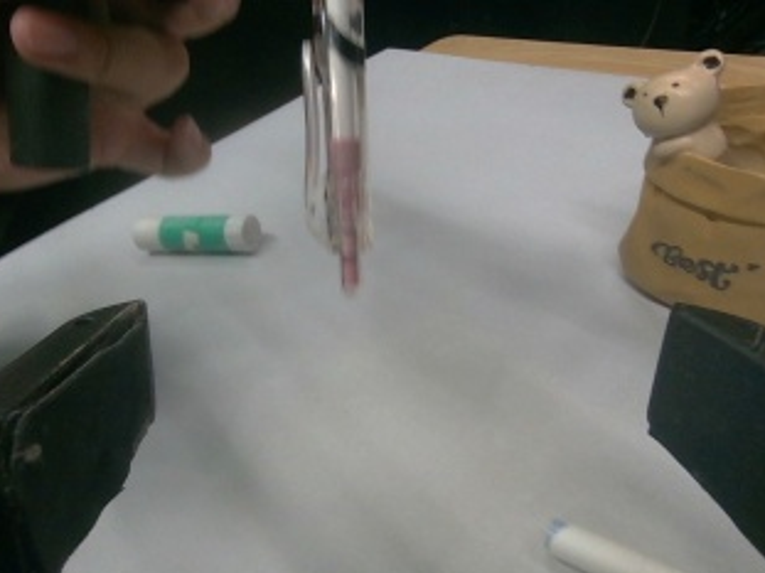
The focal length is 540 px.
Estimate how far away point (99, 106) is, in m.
0.179
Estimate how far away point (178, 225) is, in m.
0.373
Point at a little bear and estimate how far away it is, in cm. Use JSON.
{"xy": [670, 102], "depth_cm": 18.9}
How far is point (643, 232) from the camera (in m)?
0.230
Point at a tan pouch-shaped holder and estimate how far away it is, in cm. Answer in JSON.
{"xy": [746, 234], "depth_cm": 19.0}
